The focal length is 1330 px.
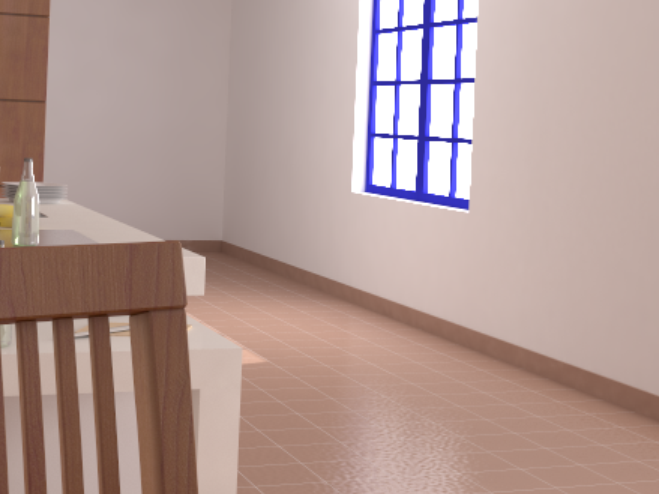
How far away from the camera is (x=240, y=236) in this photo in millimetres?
11031

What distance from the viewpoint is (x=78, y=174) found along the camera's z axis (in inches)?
436

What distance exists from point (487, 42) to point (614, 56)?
1236 millimetres

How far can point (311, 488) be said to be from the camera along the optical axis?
4296 millimetres

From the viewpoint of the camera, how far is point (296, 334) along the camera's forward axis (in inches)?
288

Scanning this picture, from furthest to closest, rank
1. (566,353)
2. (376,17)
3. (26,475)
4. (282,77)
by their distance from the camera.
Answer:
1. (282,77)
2. (376,17)
3. (566,353)
4. (26,475)

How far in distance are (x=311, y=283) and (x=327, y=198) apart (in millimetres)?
649

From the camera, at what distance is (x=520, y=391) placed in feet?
19.6

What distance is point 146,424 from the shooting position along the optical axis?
1.10 metres

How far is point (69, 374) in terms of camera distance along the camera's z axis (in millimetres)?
1059

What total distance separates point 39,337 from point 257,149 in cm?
761

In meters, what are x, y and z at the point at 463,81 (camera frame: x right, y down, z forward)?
(0.75, -0.92, 7.40)

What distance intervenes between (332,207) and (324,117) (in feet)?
2.12

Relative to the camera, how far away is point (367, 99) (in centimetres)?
869

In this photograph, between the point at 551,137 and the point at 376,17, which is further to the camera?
the point at 376,17

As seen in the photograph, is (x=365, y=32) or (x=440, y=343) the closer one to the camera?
(x=440, y=343)

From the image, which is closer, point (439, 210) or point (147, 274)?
point (147, 274)

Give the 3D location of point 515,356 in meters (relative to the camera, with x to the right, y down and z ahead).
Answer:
(0.92, 0.54, 6.61)

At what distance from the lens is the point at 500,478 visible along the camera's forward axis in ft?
14.8

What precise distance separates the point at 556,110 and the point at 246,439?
2.34m

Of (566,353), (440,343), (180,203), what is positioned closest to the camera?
(566,353)

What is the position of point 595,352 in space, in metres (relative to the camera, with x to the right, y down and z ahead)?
(1.18, 0.47, 5.94)

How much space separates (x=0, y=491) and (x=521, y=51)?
579 cm
